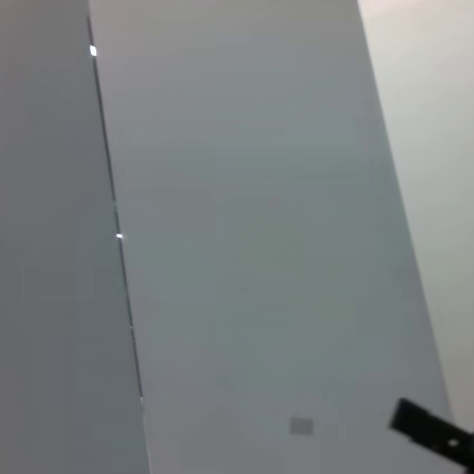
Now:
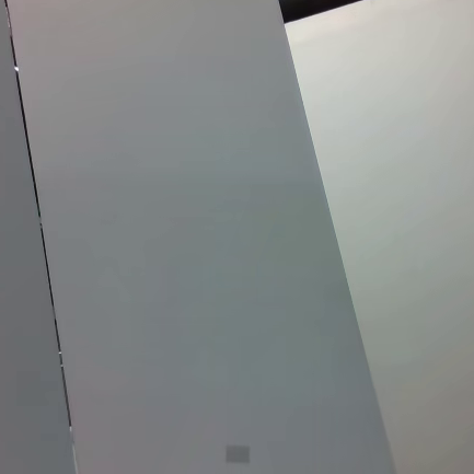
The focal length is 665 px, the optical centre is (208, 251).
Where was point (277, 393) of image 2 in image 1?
[343, 369]
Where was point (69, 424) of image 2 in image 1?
[140, 394]
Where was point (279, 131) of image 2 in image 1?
[350, 108]
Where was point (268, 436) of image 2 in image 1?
[333, 410]
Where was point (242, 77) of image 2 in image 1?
[313, 53]
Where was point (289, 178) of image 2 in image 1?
[359, 155]
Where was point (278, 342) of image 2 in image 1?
[344, 318]
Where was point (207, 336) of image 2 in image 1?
[273, 311]
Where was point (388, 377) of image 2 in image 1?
[456, 360]
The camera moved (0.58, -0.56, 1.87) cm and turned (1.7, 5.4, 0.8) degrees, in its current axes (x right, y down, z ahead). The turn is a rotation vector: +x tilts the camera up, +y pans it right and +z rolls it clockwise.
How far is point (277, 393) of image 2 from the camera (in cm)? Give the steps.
In image 1: (343, 369)
Lens distortion: small
Corrected for the turn = (343, 369) rotated by (-1.7, -5.4, -0.8) degrees = (281, 386)
Parallax in y = 386 − 393 = -7 px, too small to triangulate
Estimated depth ≈ 89.3 cm
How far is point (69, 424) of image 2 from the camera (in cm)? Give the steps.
In image 1: (140, 394)
Lens distortion: small
Corrected for the turn = (140, 394) rotated by (-1.7, -5.4, -0.8) degrees = (77, 418)
Parallax in x = 77 − 69 = 8 px, too small to triangulate
Estimated depth ≈ 83.4 cm
